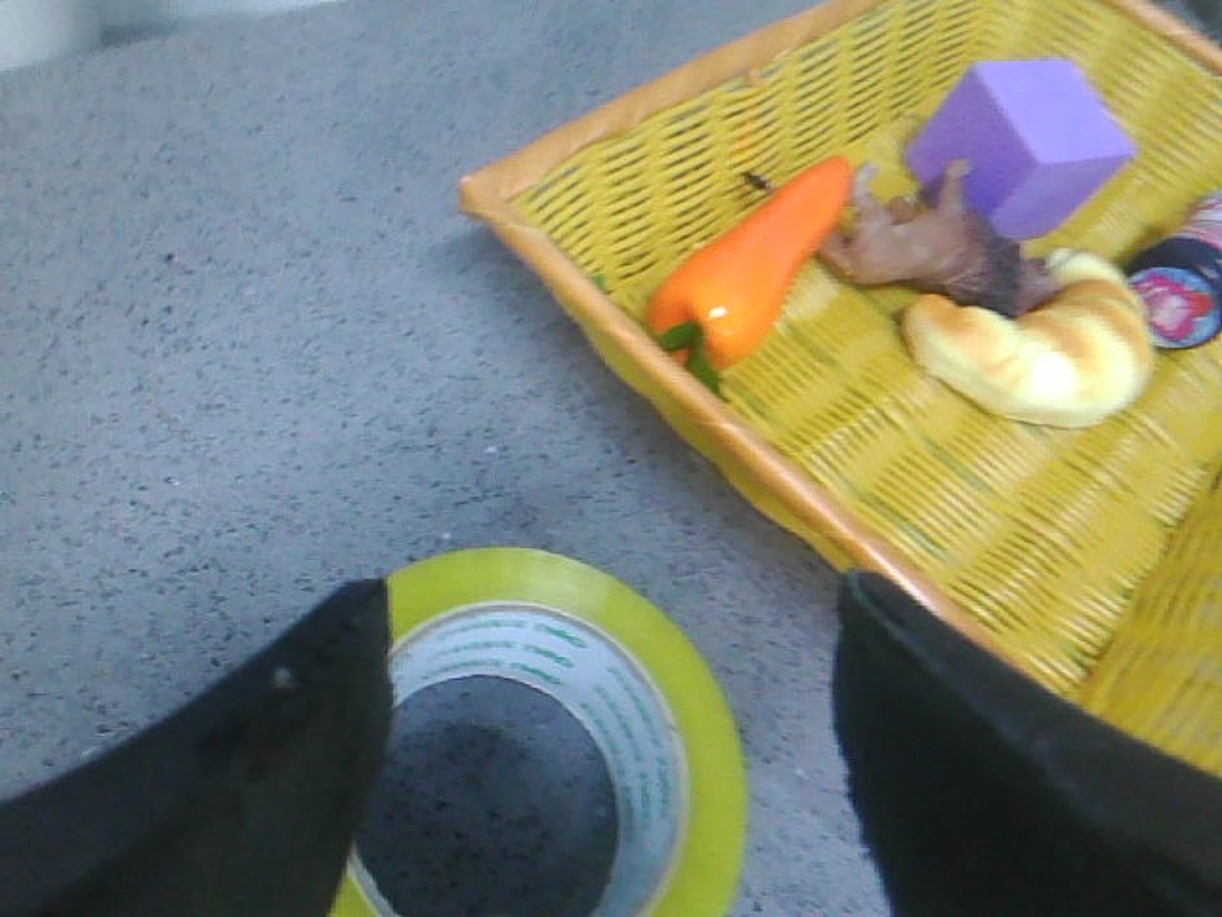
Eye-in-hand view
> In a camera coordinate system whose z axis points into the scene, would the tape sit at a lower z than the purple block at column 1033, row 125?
yes
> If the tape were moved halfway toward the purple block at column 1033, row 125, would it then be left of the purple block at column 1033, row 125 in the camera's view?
yes
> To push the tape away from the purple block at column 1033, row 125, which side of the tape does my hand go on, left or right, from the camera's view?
right
